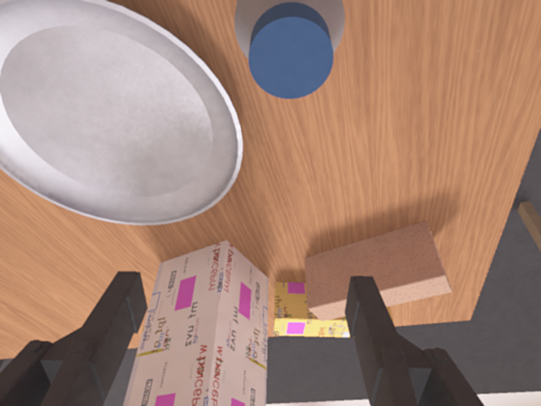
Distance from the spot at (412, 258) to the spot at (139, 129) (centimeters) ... 25.3 cm
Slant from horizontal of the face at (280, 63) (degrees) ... 0°
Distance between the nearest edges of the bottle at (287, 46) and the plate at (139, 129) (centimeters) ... 4.0 cm
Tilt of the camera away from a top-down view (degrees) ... 48°
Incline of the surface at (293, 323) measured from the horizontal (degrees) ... 1°
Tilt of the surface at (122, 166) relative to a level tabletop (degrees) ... 0°
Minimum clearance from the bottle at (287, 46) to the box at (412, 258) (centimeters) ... 22.2 cm
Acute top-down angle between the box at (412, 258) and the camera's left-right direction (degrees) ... 31°
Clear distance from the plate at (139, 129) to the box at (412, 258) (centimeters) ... 13.1 cm
